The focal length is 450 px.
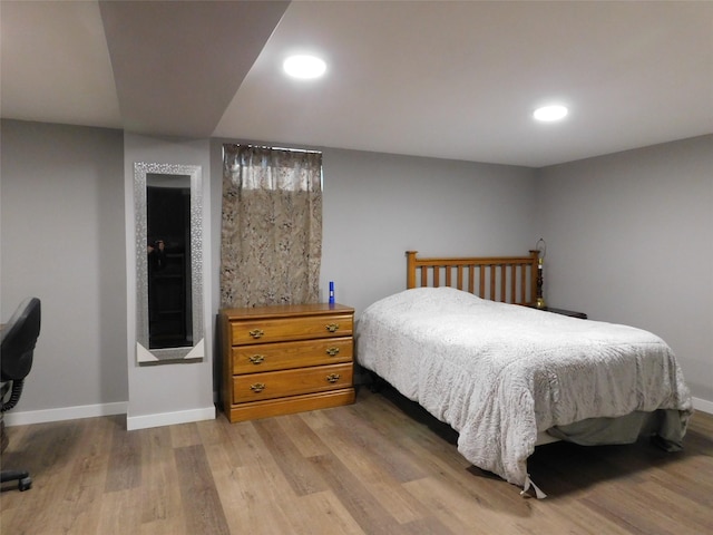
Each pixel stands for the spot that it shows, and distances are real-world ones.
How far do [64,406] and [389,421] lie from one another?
2.36 meters

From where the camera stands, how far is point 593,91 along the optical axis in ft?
8.21

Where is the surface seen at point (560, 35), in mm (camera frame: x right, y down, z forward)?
(827, -939, 1835)

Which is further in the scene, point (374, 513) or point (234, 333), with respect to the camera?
point (234, 333)

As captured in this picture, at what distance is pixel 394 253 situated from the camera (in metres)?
4.30

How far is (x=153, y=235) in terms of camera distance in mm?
3121

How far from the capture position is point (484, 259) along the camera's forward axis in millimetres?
4684

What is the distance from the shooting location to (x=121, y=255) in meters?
3.40

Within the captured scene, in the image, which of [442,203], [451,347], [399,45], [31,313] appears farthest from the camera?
[442,203]

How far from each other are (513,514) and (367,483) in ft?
2.41

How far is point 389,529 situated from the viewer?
201 cm

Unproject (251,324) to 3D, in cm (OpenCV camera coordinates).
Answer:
(-76, 42, 329)

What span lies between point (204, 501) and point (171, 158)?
2183mm

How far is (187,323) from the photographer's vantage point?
324cm

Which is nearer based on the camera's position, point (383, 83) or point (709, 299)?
point (383, 83)

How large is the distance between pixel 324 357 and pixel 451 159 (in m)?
2.36

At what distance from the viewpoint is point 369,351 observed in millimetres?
3742

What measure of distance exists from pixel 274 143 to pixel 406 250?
5.11ft

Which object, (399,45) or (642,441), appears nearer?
(399,45)

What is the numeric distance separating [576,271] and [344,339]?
2556mm

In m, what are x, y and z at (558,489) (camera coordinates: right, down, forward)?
(1.05, 1.15, 2.35)

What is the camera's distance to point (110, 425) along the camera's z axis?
320 cm

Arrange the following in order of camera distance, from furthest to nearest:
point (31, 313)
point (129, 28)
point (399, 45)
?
1. point (31, 313)
2. point (399, 45)
3. point (129, 28)
